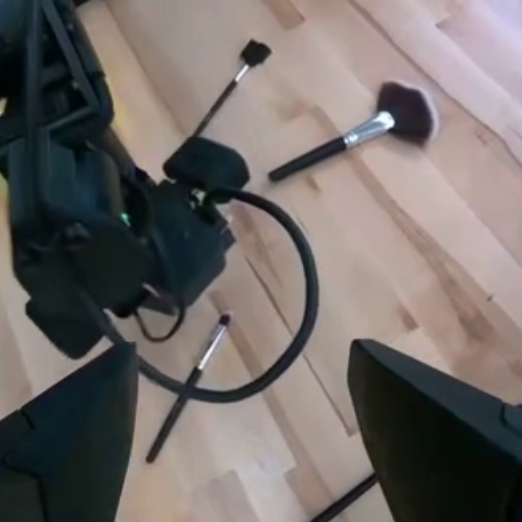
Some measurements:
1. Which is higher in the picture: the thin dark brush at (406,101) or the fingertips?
The thin dark brush at (406,101) is higher in the picture.
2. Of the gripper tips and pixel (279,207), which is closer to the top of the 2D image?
Pixel (279,207) is nearer the top of the 2D image than the gripper tips.
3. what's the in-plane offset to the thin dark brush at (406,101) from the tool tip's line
The move is 165 millimeters right and 45 millimeters up.
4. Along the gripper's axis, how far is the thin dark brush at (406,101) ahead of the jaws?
The thin dark brush at (406,101): 385 millimeters.
